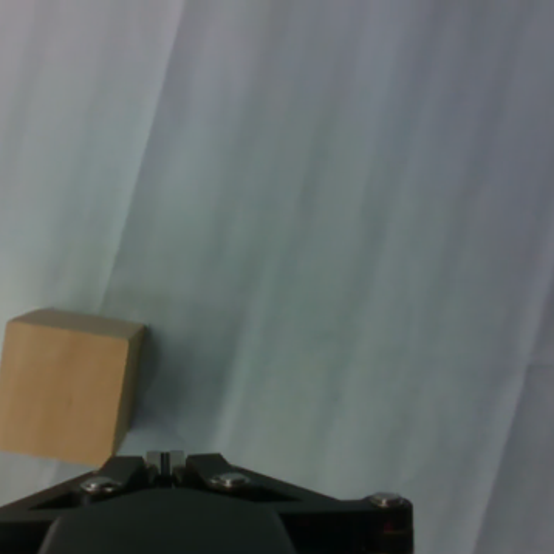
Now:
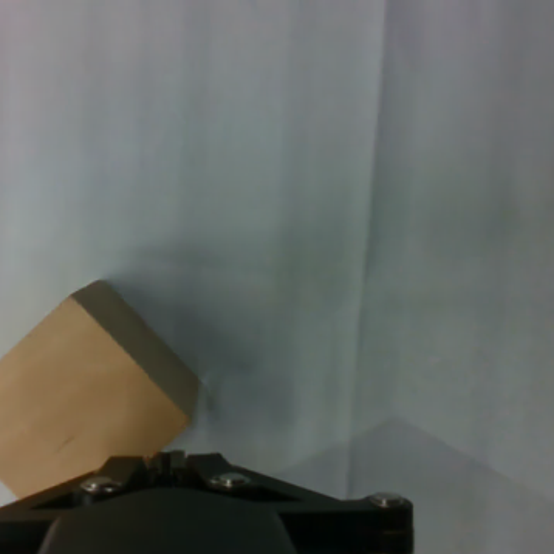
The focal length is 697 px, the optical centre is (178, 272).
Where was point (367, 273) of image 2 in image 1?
[117, 266]
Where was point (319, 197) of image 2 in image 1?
[93, 204]
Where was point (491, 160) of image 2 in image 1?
[219, 204]
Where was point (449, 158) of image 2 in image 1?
[190, 196]
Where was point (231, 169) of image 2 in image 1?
[34, 170]
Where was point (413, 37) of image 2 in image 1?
[180, 105]
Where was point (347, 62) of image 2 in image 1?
[130, 112]
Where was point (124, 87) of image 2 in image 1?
out of view
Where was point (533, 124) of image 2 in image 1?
[252, 185]
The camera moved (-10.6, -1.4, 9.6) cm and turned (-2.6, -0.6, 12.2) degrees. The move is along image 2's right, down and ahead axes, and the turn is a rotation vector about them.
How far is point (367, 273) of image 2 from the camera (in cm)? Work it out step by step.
Match in image 1: (117, 266)
Lens distortion: small
With the camera's turn undone = (117, 266) rotated by (2.6, 0.6, -12.2) degrees = (121, 247)
Disparity in x = 121 - 367 = -246 px
Pixels from centre = 121 - 178 = -57 px
Depth = (focal length · move right - pixels from centre · move ahead) / disparity = (697 · (-10.6) - (-57) · 9.6) / (-246) = (-7388.2 - (-547.2)) / (-246) = -6841 / (-246) = 27.8 cm
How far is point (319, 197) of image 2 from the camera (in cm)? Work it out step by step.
Match in image 1: (93, 204)
Lens distortion: small
With the camera's turn undone = (93, 204) rotated by (2.6, 0.6, -12.2) degrees = (84, 191)
Disparity in x = 84 - 319 = -235 px
Pixels from centre = 84 - 178 = -94 px
Depth = (focal length · move right - pixels from centre · move ahead) / disparity = (697 · (-10.6) - (-94) · 9.6) / (-235) = (-7388.2 - (-902.4)) / (-235) = -6485.8 / (-235) = 27.6 cm
